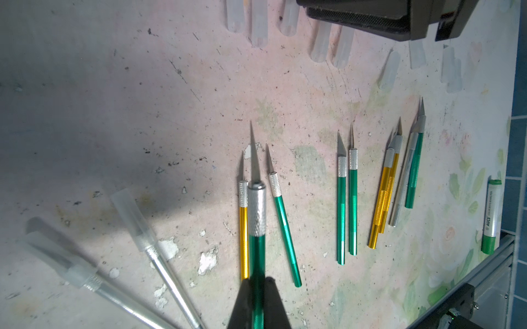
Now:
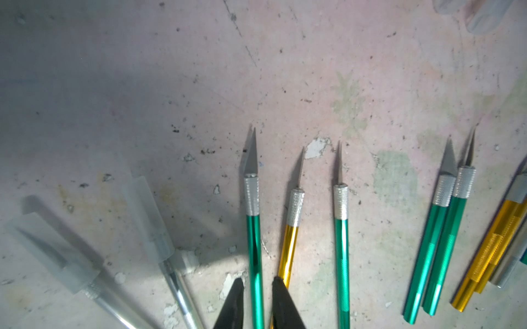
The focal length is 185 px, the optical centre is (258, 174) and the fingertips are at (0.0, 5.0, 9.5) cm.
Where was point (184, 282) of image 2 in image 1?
[168, 266]
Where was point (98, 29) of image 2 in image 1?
[80, 89]
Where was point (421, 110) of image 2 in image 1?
[316, 116]
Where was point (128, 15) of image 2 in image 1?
[103, 77]
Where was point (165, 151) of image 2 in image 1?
[141, 168]
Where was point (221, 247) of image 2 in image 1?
[194, 233]
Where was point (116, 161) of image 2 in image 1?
[102, 181]
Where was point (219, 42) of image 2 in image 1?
[171, 88]
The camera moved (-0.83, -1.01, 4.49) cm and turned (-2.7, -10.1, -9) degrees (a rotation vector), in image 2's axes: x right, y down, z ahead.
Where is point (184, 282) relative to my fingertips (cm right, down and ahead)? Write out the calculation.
Same point in image 1: (168, 266)
Lens distortion: small
Corrected for the turn = (168, 266) rotated by (2.7, 10.1, 9) degrees = (196, 238)
Parallax in y = 238 − 282 = -44 px
Pixels from centre = 238 − 174 = 64 px
Depth = (focal length × move down − pixels from centre × move ahead) ÷ parallax = (185 × (-1.01) − 64 × 4.49) ÷ (-44) = (-186.85 − 287.36) ÷ (-44) = -474.21 ÷ (-44) = 10.8 cm
Right of the camera ≈ -4.3 cm
Down from the camera ≈ 5.9 cm
Offset = (right, down, depth) − fingertips = (-4.3, 5.9, 10.8) − (0.0, 5.0, 9.5) = (-4.3, 0.9, 1.3) cm
Would closing now pinch that exact spot? maybe
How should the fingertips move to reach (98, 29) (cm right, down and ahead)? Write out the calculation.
Same point in image 1: (80, 89)
Lens distortion: small
Corrected for the turn = (80, 89) rotated by (2.7, 10.1, 9) degrees = (144, 68)
Parallax in x = 144 − 98 = 46 px
Pixels from centre = 144 − 258 = -114 px
Depth = (focal length × move right − pixels from centre × move ahead) ÷ parallax = (185 × (-0.83) − (-114) × 4.49) ÷ 46 = (-153.55 − (-511.86)) ÷ 46 = 358.31 ÷ 46 = 7.8 cm
Right of the camera ≈ -6.7 cm
Down from the camera ≈ -5.8 cm
Offset = (right, down, depth) − fingertips = (-6.7, -5.8, 7.8) − (0.0, 5.0, 9.5) = (-6.7, -10.8, -1.7) cm
Would closing now pinch that exact spot? no
